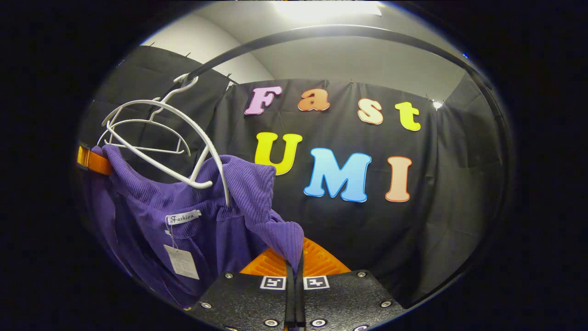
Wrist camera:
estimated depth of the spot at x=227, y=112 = 115.5 centimetres.
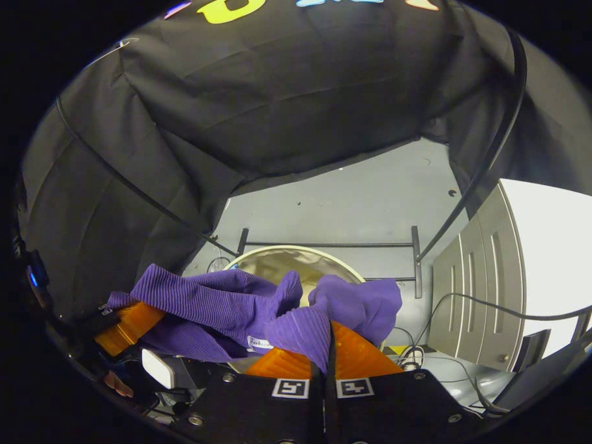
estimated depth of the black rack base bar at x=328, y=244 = 95.4 centimetres.
